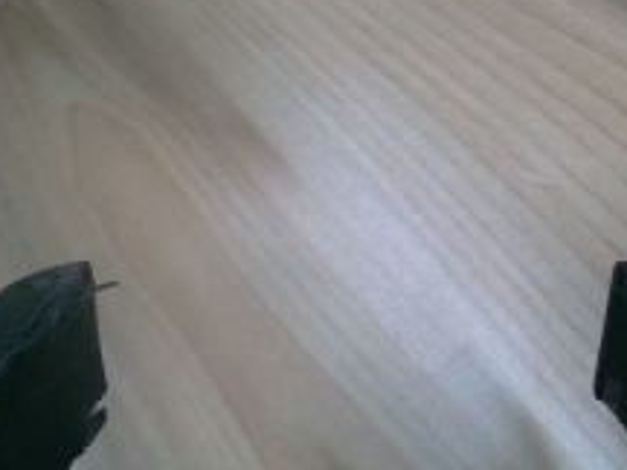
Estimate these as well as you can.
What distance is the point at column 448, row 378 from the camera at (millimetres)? approx. 135 millimetres
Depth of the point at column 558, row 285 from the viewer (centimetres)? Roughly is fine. approx. 14 centimetres
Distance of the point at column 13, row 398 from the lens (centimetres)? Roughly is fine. approx. 7 centimetres
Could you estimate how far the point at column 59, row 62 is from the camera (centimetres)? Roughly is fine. approx. 20 centimetres
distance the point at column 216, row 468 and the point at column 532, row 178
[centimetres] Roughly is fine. approx. 10 centimetres
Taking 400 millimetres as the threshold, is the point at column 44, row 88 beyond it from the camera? nope
